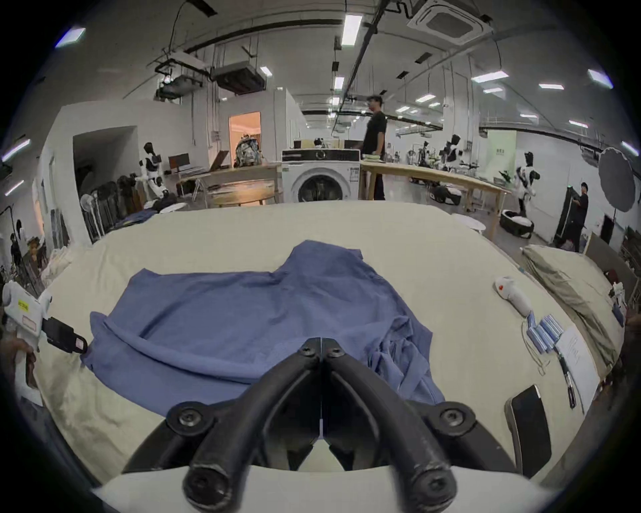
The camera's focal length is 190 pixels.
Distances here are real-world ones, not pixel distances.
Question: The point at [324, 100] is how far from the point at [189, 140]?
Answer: 551 cm

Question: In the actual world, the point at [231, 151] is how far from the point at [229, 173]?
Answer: 554 cm

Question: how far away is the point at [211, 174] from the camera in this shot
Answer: 136 cm

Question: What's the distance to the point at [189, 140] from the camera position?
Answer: 434 cm

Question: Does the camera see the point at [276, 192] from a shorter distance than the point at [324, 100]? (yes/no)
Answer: yes

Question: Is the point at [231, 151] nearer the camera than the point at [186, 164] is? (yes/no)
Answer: no

